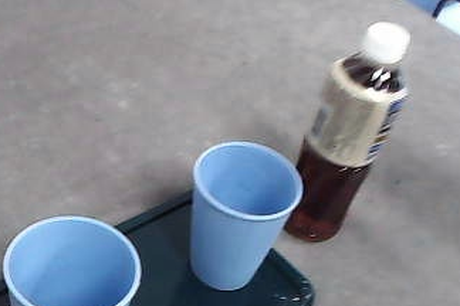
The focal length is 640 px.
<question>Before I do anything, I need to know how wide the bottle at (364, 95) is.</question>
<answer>5.7 centimetres</answer>
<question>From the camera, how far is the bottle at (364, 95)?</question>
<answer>47.2 centimetres</answer>
